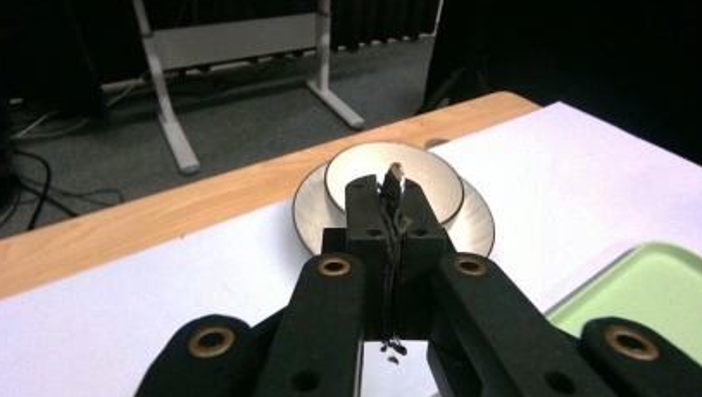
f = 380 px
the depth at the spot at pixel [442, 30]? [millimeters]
It's 1499mm away.
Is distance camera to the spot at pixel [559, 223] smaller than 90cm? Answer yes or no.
yes
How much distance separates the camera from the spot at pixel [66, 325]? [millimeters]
Estimated at 269mm.
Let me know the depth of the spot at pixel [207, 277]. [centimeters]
About 30.9cm from the camera.
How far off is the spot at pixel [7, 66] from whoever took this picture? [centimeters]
The spot at pixel [7, 66] sits about 152.6cm away.
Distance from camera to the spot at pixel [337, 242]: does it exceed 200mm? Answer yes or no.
no
